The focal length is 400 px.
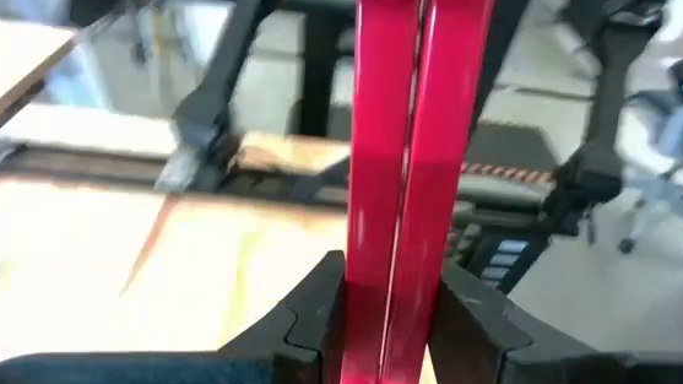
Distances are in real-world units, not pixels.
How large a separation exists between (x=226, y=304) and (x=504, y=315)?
523mm

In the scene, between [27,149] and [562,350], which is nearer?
[562,350]

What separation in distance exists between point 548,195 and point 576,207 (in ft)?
0.21

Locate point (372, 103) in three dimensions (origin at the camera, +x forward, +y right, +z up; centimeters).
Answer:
(7.5, 0.6, 1.7)

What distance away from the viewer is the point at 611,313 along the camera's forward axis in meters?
1.66

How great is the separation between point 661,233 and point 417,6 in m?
2.62

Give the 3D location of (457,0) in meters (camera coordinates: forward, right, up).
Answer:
(0.067, 0.020, 0.032)

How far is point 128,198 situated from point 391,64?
682 mm

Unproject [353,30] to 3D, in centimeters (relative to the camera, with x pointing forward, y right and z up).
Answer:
(79.6, 2.5, 32.2)

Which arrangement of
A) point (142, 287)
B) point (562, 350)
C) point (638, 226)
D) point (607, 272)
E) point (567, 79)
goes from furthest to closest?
point (567, 79), point (638, 226), point (607, 272), point (142, 287), point (562, 350)

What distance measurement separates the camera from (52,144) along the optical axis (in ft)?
2.30

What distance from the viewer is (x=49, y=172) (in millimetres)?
654

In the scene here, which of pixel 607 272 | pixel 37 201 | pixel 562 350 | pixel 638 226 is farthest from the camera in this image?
pixel 638 226

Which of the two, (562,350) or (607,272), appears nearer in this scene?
(562,350)

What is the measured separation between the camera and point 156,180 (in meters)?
0.67

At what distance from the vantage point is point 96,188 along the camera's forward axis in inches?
25.80

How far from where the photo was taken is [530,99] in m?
2.79

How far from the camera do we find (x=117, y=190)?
2.163 ft

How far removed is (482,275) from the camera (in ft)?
2.53

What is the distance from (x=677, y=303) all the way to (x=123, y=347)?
87.01 inches

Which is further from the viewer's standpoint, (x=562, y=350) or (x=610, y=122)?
(x=610, y=122)

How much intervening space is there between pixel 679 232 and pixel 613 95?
2038 mm

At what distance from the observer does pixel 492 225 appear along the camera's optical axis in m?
0.70
